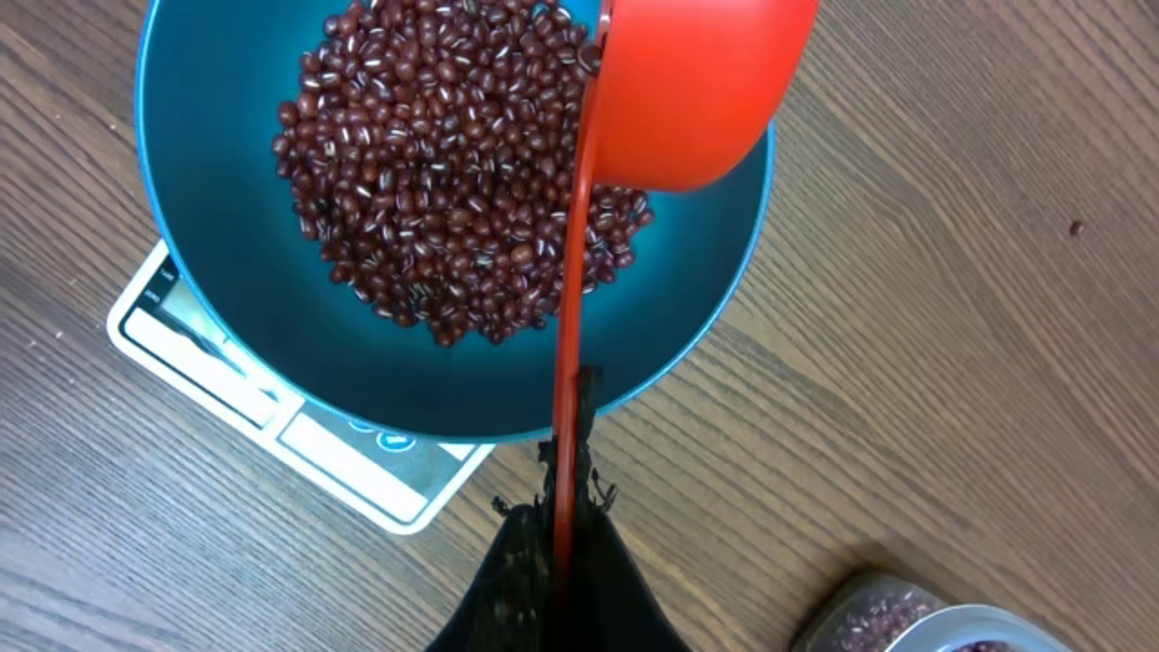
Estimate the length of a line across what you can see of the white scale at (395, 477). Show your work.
True size ≈ 15.2 cm
Edges: (123, 293), (452, 495)
Size in pixels = √((452 - 123)² + (495 - 293)²) = 386 px
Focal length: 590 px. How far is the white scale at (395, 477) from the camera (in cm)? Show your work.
Distance from the camera = focal length · true size / size in pixels = 590 · 15.2 / 386 = 23.2 cm
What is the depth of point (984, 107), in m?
0.29
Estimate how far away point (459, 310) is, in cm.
21.0
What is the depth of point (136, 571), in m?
0.26
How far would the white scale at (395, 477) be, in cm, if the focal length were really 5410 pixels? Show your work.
Distance from the camera = focal length · true size / size in pixels = 5410 · 15.2 / 386 = 213.0 cm
